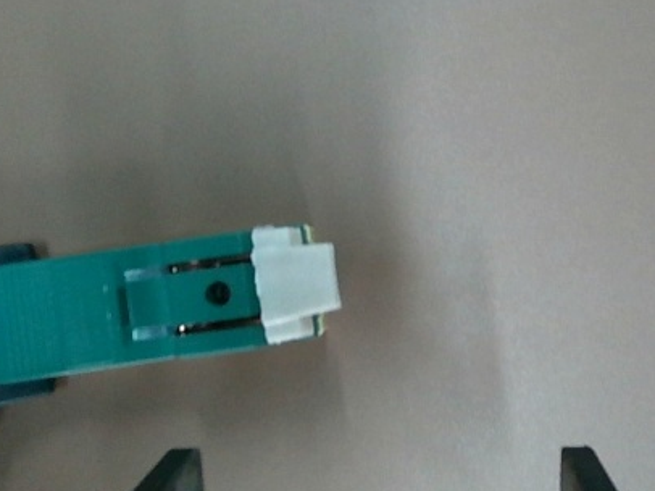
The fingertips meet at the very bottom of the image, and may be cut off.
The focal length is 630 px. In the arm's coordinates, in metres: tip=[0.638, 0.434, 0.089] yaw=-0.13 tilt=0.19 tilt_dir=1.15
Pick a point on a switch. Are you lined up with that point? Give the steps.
Switch: pixel (110, 307)
Going straight down, the gripper lands at: (380, 402)
Gap right in the image ≈ -0.097 m
Gap up in the image ≈ 0.042 m
Image right, in the arm's axes = (cos(yaw), sin(yaw)) = (cos(-0.13), sin(-0.13)) = (0.992, -0.130)
Image up, in the arm's axes = (-sin(yaw), cos(yaw)) = (0.130, 0.992)
Move = gap right × image right + gap up × image up = -0.097 × (0.992, -0.130) + 0.042 × (0.130, 0.992) = (-0.091, 0.054) m
Goal = tip + move = (0.638, 0.434) + (-0.091, 0.054) = (0.547, 0.488) m
Length of the move = √((-0.091)² + 0.054²) = 0.106 m
Lined up (within 0.02 m)? 0.106 ≥ 0.02, so no
